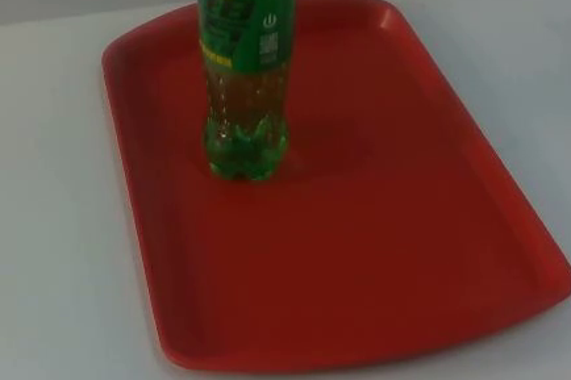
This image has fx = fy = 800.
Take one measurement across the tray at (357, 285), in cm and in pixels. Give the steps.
Actual size: about 25.9 cm
Edges: (133, 217), (488, 141)
Size in pixels = sqrt((488 - 133)^2 + (217 - 141)^2) = 363 px
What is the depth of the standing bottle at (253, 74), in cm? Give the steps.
Actual size: about 5.2 cm
Edges: (205, 74), (287, 74)
Size in pixels = 287 - 205 = 82 px
Depth = focal length * actual size / size in pixels = 800 * 5.2 / 82 = 50.7 cm
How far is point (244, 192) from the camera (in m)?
0.569
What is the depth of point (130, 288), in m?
0.519
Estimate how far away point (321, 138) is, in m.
0.603
